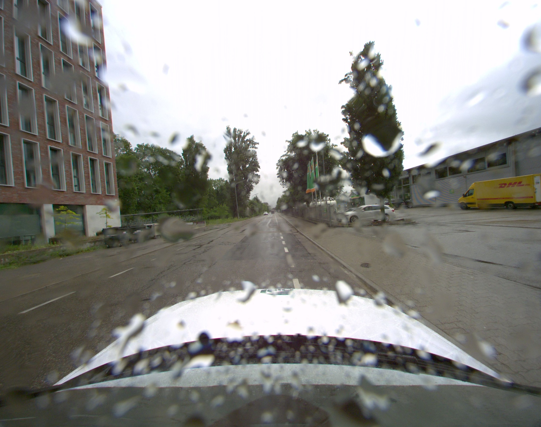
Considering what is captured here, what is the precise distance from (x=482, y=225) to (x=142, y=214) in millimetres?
57426

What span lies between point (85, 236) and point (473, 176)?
134ft

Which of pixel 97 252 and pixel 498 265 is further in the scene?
pixel 97 252

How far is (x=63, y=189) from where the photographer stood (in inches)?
563

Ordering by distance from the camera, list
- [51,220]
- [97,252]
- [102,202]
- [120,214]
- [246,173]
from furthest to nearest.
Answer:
[246,173] > [120,214] > [102,202] > [51,220] > [97,252]

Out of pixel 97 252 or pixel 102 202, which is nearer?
pixel 97 252

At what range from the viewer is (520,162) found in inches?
795

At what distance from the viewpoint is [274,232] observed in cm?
1475

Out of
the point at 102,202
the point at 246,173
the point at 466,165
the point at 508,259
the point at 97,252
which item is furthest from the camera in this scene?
the point at 246,173

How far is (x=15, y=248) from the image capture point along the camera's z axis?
32.3 ft

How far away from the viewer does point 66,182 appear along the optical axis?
14.5 meters

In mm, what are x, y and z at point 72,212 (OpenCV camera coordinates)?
(-12476, 8, 12546)

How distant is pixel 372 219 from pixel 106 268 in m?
17.2

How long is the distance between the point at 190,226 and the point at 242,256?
2911 cm

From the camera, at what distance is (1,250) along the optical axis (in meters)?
9.54

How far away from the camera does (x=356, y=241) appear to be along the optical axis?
8.43 m

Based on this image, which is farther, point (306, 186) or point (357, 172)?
point (306, 186)

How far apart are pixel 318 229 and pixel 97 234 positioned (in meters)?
16.1

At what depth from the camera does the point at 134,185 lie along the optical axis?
136 feet

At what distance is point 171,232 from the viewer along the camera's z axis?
2508cm

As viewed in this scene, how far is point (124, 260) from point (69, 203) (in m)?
10.8

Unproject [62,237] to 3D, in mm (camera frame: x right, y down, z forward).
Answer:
(-12828, 1527, 12231)

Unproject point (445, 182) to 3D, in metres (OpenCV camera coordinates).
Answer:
(24.62, -4.30, 29.12)
